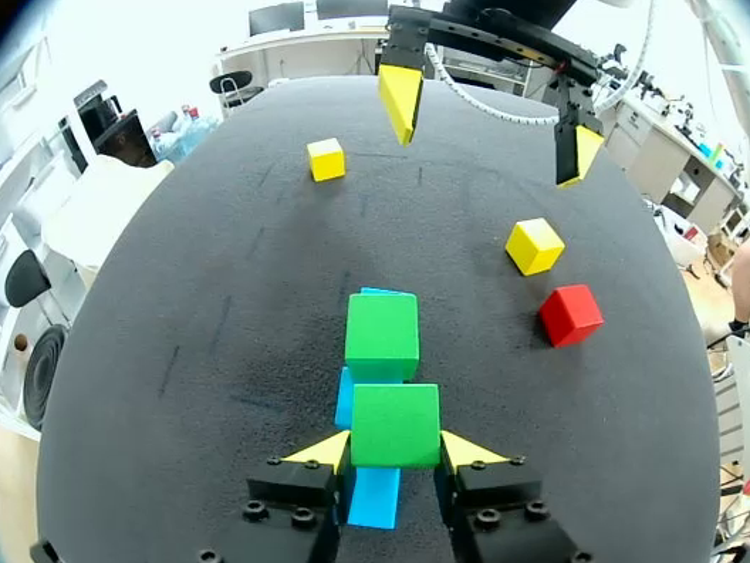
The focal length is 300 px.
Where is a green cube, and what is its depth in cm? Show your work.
Location: (395, 415)
Opposite edges: (352, 425), (439, 425)
Apparent size = 439 - 352 = 87 px
Real size: about 3.1 cm
Depth = focal length * real size / apparent size = 300 * 3.1 / 87 = 10.7 cm
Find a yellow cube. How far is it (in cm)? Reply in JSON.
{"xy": [533, 245], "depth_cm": 19.6}
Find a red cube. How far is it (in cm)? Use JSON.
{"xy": [571, 314], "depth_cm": 16.7}
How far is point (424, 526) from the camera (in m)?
0.135
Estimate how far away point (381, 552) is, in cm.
12.7
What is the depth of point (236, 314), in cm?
19.2
